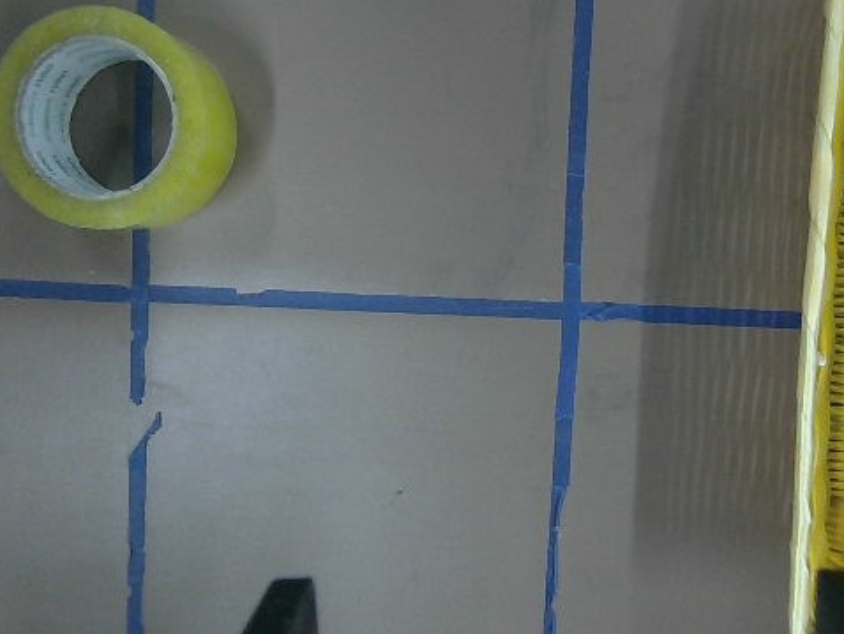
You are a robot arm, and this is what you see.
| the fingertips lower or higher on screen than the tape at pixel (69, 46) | Lower. |
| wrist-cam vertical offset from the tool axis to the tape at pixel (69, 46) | Up 15.6 cm. |
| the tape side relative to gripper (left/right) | Left. |
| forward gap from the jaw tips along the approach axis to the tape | 26.2 cm. |
